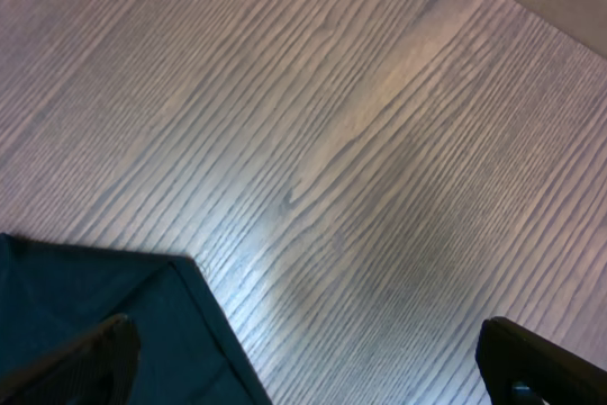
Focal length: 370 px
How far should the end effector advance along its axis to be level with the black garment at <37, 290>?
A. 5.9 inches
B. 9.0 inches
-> A.
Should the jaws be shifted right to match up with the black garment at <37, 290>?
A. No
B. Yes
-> A.
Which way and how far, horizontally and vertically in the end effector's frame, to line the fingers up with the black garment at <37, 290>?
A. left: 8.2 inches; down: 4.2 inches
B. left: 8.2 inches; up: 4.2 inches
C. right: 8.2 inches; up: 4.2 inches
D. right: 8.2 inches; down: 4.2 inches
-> A.
